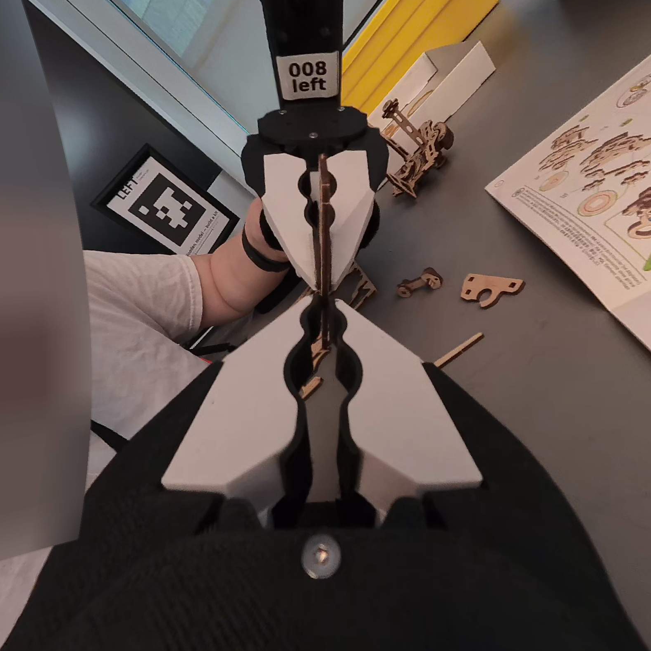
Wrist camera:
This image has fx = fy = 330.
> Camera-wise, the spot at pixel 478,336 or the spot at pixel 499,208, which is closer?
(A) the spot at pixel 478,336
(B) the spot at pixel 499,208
(A)
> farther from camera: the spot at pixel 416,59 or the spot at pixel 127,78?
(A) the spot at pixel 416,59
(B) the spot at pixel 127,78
(B)
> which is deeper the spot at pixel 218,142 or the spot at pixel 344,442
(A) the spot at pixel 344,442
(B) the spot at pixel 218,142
(B)
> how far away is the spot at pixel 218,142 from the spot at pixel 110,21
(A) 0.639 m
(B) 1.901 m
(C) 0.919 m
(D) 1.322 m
(C)
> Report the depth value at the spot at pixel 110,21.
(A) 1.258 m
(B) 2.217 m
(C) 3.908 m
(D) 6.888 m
(B)
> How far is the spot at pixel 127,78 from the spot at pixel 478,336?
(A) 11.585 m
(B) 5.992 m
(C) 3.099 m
(C)
